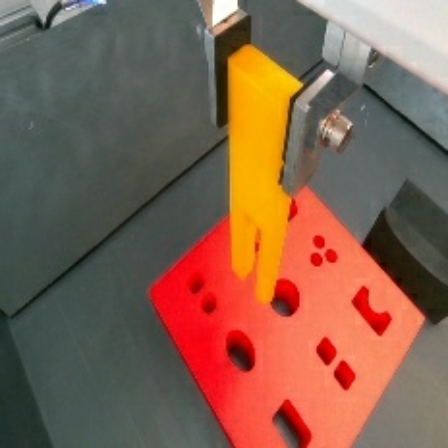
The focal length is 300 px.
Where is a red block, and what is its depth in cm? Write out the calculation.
Position in the image: (317, 369)
Endpoints: (209, 402), (370, 258)
Apparent size = √((370 − 209)² + (402 − 258)²) = 216 px
Real size ≈ 22.9 cm
Depth = focal length × real size ÷ apparent size = 300 × 22.9 ÷ 216 = 31.8 cm
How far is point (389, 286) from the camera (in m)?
0.362
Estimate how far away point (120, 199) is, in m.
0.429
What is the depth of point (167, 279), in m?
0.356
